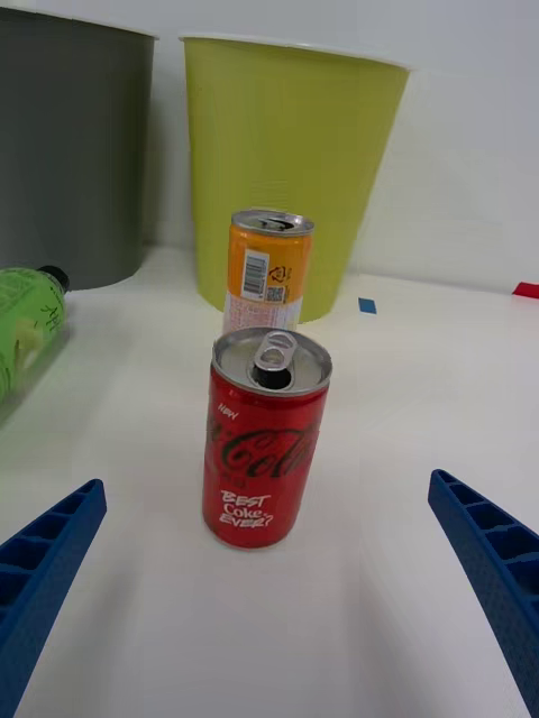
distance camera pixel (63, 413) 29.7 centimetres
Is pixel (515, 487) more in the foreground than pixel (218, 699)? no
Locate the red Coca-Cola can and estimate the distance from the camera (centimetres). (Use "missing" if it's out of view.) (266, 439), 18.0 centimetres
